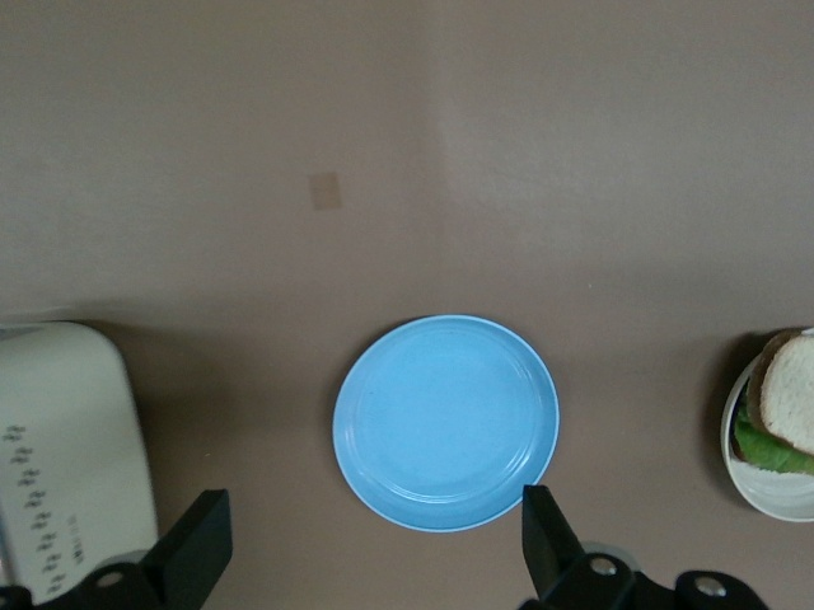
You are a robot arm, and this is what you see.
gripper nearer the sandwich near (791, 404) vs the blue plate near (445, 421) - the blue plate
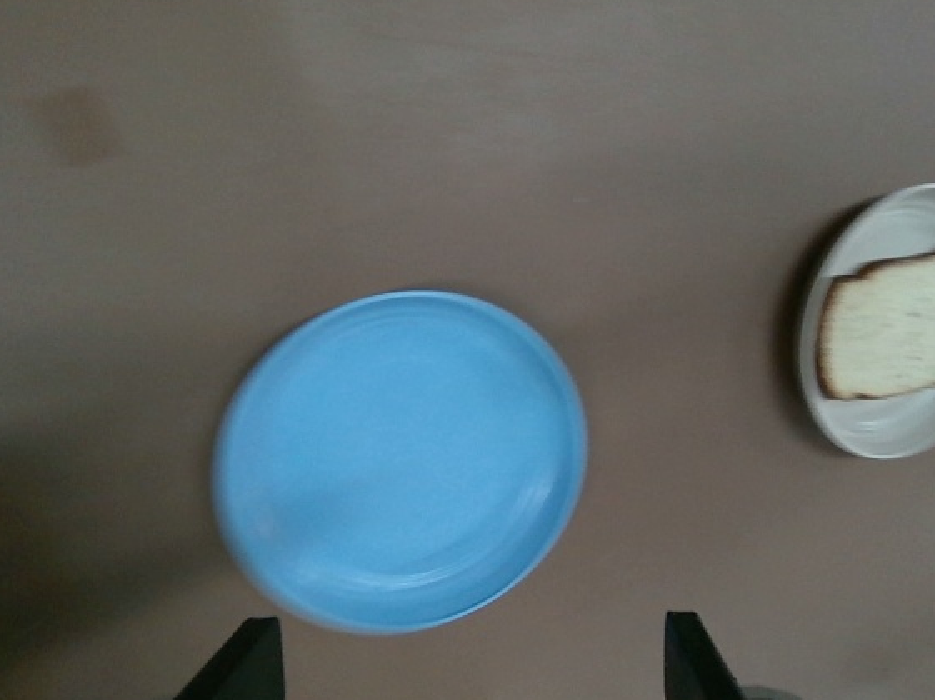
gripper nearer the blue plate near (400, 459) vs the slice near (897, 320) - the blue plate
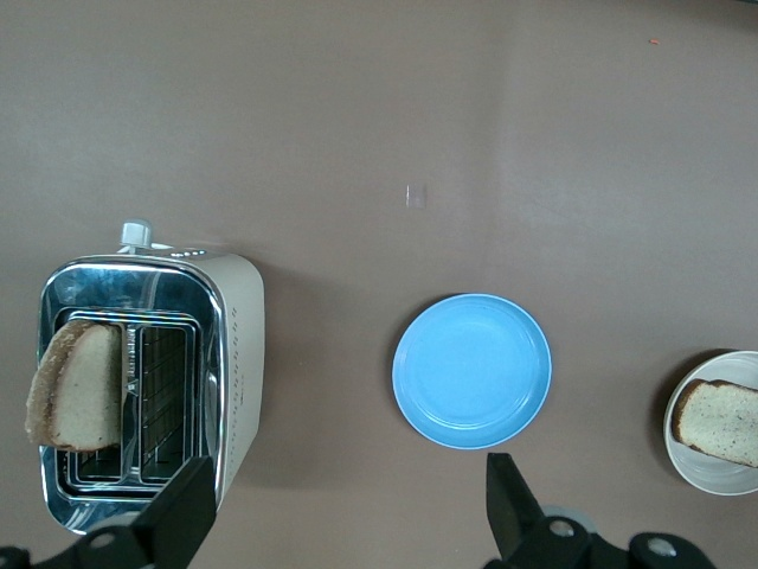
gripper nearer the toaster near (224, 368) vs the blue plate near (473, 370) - the toaster
